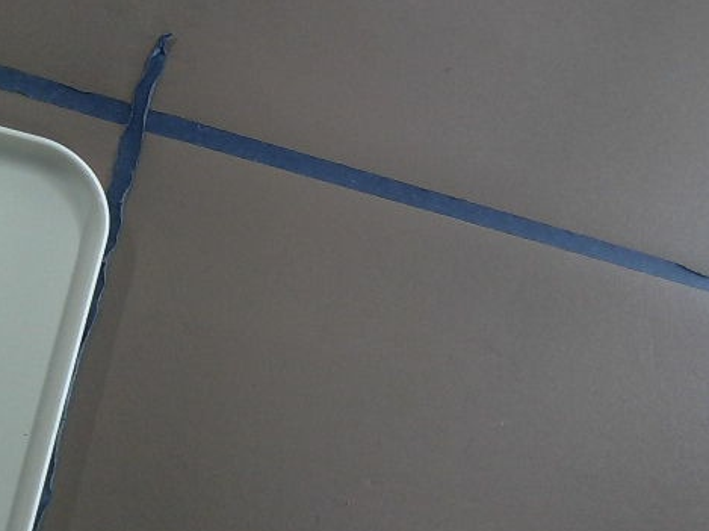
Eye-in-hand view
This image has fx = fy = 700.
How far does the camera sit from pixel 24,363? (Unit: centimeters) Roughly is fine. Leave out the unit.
28
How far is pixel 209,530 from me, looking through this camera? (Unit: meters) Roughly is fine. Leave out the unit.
0.31
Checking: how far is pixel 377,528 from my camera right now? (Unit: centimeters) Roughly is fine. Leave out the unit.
33
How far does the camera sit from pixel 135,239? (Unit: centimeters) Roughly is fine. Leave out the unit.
30
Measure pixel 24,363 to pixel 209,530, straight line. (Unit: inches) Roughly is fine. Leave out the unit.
4
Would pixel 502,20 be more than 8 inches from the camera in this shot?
Yes
